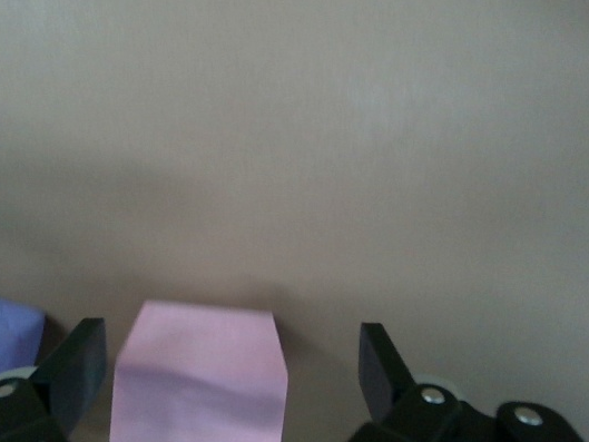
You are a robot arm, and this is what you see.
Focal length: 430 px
Input: How far does the pink block sit to either side of the jaws, in centimetres?
Output: 1.0 left
